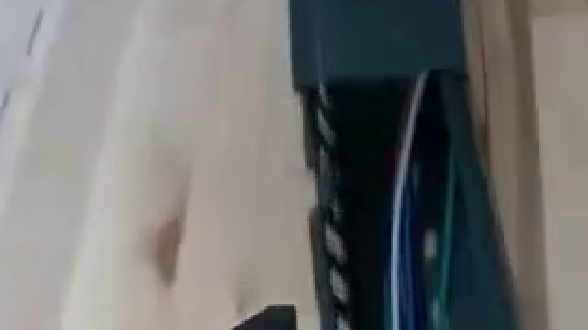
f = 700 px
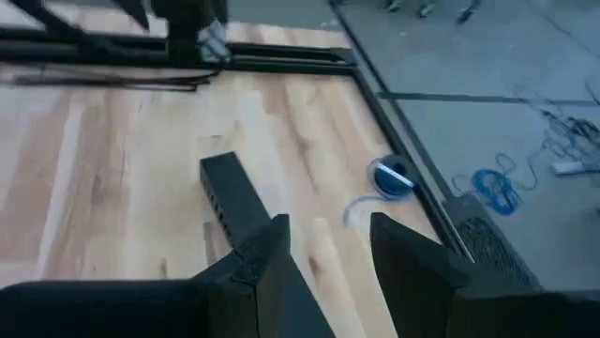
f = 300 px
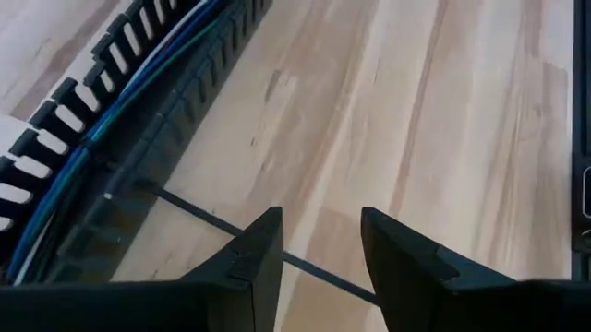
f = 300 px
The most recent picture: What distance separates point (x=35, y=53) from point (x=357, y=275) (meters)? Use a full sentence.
The actual distance between point (x=35, y=53) and point (x=357, y=275) is close to 0.245 m.
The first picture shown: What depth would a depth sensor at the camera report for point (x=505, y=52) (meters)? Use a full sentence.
By my estimate, point (x=505, y=52) is 0.256 m from the camera.
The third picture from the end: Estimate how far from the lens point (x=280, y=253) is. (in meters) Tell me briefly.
From the lens, point (x=280, y=253) is about 0.254 m away.
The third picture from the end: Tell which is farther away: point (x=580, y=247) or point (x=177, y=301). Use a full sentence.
Measured from the camera, the farther of point (x=580, y=247) and point (x=177, y=301) is point (x=177, y=301).
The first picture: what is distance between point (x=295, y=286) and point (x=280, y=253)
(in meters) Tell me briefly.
Point (x=295, y=286) and point (x=280, y=253) sit about 0.015 m from each other.
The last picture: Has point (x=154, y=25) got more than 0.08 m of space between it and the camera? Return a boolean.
True
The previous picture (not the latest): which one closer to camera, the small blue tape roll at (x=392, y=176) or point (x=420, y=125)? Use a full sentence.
Between the small blue tape roll at (x=392, y=176) and point (x=420, y=125), the one that comes first in depth is the small blue tape roll at (x=392, y=176).
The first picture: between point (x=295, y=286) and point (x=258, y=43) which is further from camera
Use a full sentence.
As for point (x=295, y=286) and point (x=258, y=43), the farther away is point (x=258, y=43).
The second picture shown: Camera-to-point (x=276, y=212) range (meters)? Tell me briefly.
From the lens, point (x=276, y=212) is about 0.446 m away.
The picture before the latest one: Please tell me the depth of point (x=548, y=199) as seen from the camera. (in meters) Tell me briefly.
In camera coordinates, point (x=548, y=199) has a depth of 1.906 m.
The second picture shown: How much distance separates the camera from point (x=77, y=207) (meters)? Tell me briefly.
Along the camera's viewing axis, point (x=77, y=207) is 0.376 m out.
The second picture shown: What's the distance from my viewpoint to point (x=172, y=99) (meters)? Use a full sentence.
Seen from the camera, point (x=172, y=99) lies at a depth of 0.524 m.
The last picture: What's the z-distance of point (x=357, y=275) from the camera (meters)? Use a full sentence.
Relative to the camera, point (x=357, y=275) sits at a depth of 0.187 m.
